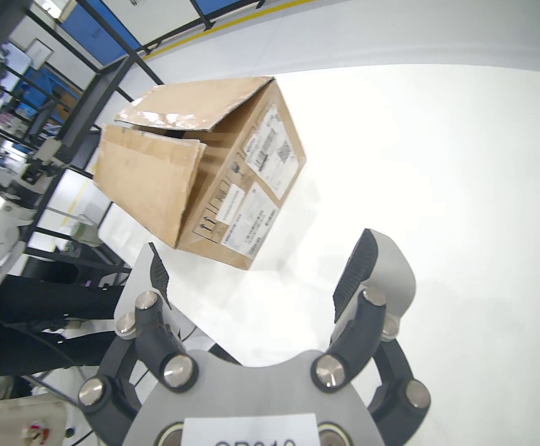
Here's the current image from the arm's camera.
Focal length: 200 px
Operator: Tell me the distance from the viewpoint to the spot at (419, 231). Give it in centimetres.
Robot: 26.1 centimetres
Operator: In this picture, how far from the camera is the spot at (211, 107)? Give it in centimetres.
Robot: 24.4 centimetres
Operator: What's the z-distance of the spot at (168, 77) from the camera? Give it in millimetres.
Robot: 2267 millimetres
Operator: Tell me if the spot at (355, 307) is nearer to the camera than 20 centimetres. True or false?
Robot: true
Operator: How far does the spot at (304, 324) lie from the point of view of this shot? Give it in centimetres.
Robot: 28.9 centimetres
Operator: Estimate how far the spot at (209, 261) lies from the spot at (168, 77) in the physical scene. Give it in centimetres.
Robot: 277.2 centimetres
